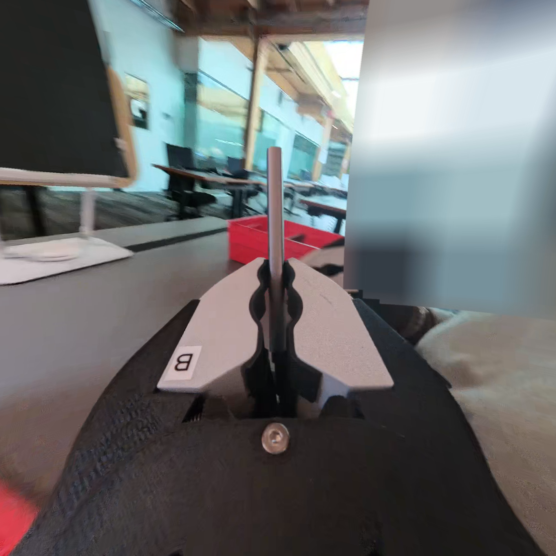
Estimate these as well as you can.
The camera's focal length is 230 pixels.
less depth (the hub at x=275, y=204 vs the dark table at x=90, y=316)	the hub
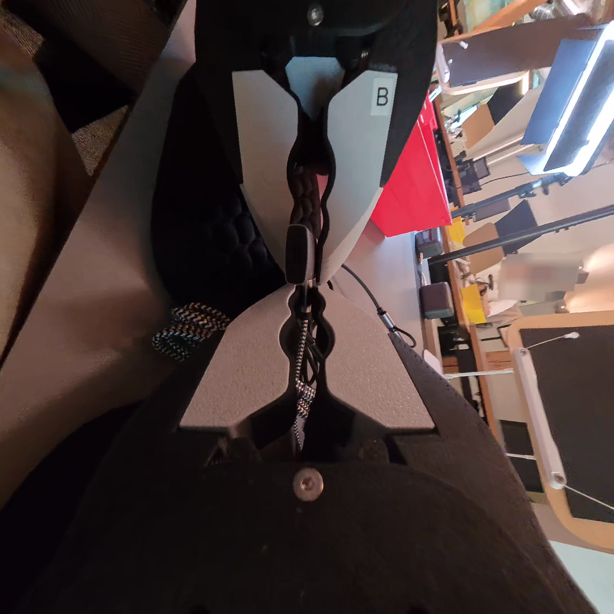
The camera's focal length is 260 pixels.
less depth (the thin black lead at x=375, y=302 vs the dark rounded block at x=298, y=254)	the dark rounded block
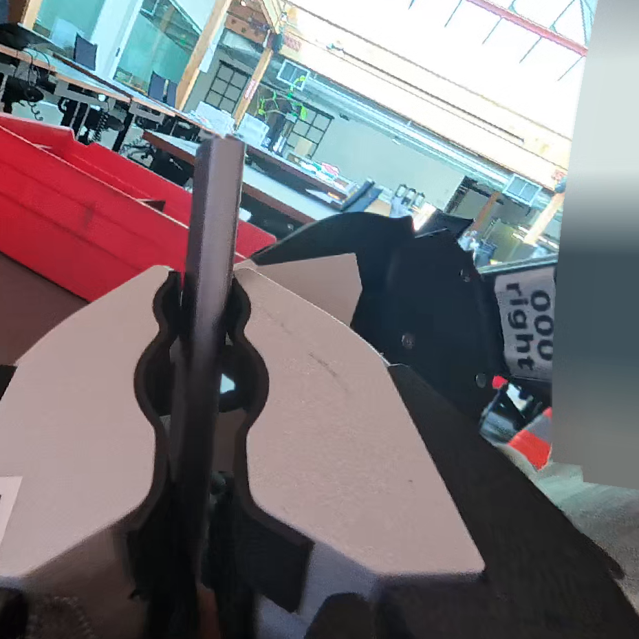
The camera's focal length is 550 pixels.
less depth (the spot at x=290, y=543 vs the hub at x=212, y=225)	the spot at x=290, y=543
